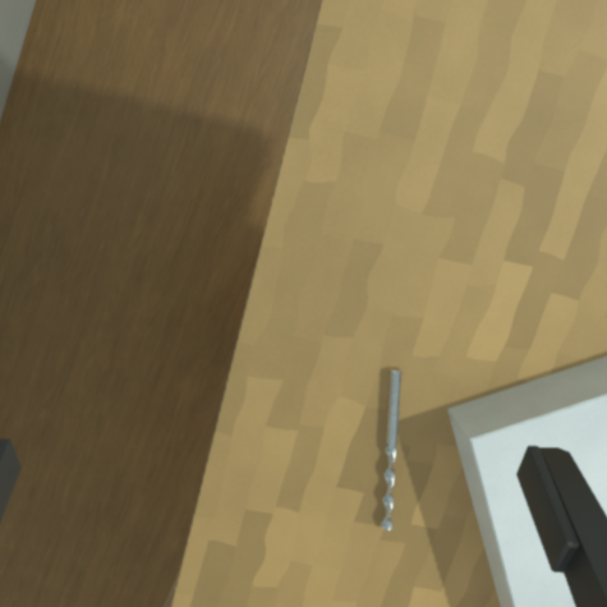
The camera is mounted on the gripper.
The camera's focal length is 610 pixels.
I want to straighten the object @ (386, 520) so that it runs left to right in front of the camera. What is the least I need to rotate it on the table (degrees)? 89°
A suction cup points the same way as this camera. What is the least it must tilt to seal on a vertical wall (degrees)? 69°
